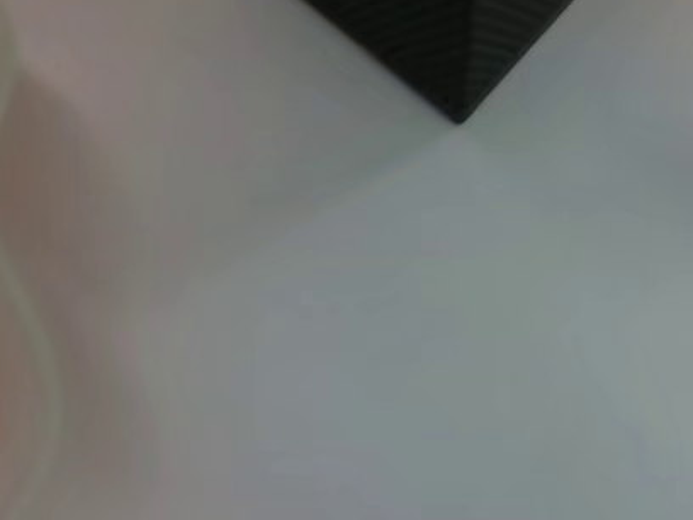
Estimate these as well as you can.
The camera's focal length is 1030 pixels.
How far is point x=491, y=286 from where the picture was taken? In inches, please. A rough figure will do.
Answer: about 8 inches
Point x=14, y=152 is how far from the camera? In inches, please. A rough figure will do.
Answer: about 9 inches
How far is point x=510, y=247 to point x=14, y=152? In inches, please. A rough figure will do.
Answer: about 4 inches
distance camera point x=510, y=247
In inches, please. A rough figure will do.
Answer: about 8 inches
